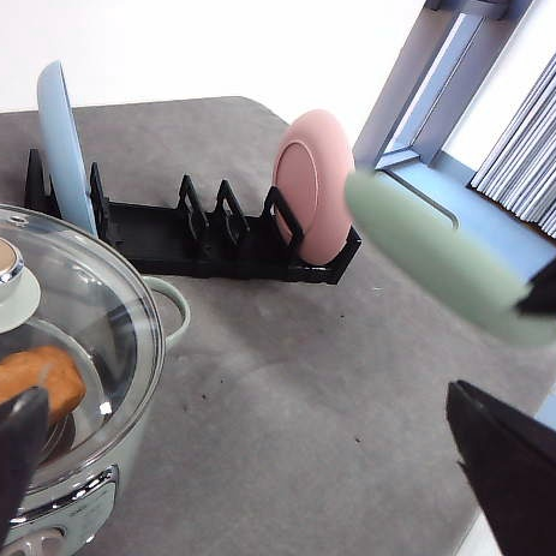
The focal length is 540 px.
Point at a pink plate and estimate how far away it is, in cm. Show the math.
Position in the image: (314, 162)
Opposite edges: (308, 261), (317, 109)
Size in pixels = √((317 − 308)² + (261 − 109)²) = 152 px
Actual size ≈ 19.1 cm
Distance from the camera = focal length × actual size ÷ size in pixels = 540 × 19.1 ÷ 152 = 67.9 cm
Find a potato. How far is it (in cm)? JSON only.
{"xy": [46, 366], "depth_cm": 38.9}
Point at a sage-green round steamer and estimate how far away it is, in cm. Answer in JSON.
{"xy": [97, 310], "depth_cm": 43.8}
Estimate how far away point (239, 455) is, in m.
0.502
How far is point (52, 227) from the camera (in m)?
0.435
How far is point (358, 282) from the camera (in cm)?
79.4
